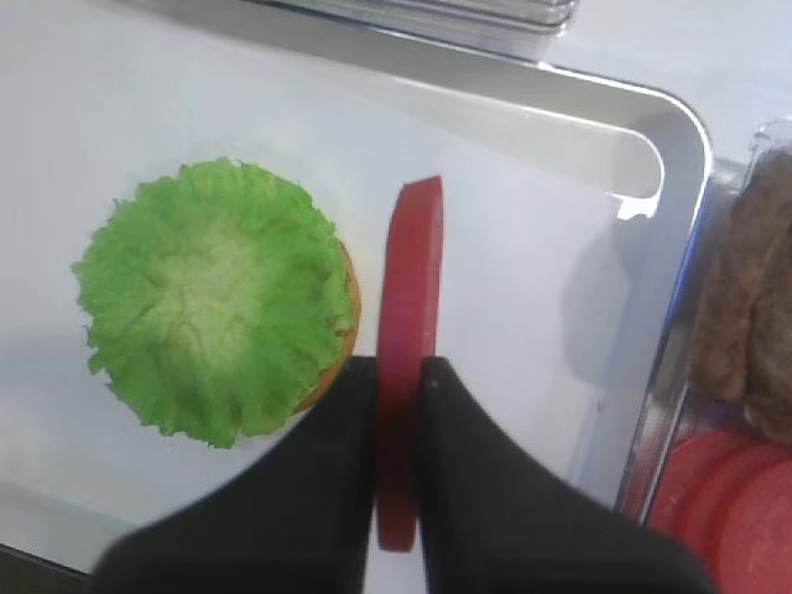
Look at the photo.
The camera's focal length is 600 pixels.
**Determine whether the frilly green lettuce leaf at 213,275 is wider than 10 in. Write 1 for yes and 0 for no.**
0

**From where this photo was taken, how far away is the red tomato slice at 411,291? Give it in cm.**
10.8 cm, roughly.

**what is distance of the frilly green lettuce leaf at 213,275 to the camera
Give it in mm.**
I'd say 254 mm.

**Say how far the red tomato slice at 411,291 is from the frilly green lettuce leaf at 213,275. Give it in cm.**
I'd say 16.6 cm.

